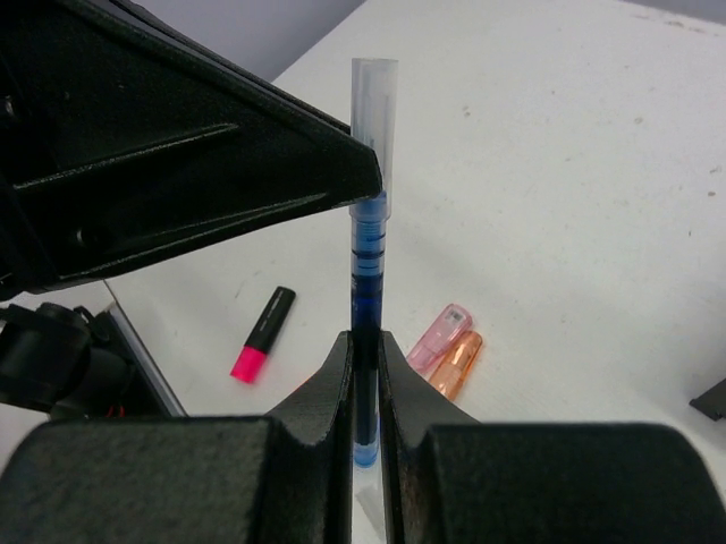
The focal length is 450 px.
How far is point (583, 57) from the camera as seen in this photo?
0.519 m

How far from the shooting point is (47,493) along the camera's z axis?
1.23 inches

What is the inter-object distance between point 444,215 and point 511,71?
0.724ft

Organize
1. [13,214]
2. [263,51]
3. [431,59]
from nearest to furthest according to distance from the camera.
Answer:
1. [13,214]
2. [431,59]
3. [263,51]

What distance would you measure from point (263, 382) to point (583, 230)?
0.341 metres

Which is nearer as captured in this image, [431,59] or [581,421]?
[581,421]

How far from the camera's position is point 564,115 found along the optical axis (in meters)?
0.489

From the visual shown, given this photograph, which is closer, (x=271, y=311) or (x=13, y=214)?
(x=13, y=214)

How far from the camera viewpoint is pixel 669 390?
33.8 cm

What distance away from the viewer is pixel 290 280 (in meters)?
0.488

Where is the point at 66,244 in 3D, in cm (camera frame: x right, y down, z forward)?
(-6.8, -0.8, 9.8)

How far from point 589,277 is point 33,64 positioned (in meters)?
0.408

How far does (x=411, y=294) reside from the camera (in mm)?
439

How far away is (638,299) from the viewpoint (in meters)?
0.376

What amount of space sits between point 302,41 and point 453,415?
2.514 feet

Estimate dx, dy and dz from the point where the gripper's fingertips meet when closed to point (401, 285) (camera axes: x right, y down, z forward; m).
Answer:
(0.030, -0.012, 0.298)

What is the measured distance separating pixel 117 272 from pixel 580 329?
1.201 ft

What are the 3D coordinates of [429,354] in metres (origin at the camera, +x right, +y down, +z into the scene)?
(0.051, 0.067, 0.395)

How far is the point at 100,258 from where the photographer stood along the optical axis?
102mm

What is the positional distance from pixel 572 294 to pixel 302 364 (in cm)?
25.9

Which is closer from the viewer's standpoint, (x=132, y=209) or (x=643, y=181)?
(x=132, y=209)

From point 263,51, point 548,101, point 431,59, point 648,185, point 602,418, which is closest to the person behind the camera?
point 602,418

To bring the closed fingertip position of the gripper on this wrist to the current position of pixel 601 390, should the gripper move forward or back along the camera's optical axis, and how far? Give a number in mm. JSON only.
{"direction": "forward", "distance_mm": 203}

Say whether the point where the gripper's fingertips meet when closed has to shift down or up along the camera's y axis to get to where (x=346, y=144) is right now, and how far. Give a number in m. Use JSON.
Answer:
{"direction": "up", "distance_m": 0.048}

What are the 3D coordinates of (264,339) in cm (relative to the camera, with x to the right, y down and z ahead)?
(-10.7, 6.1, 44.6)

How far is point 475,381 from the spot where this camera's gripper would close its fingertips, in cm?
26.0

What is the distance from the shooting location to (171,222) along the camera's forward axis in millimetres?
102
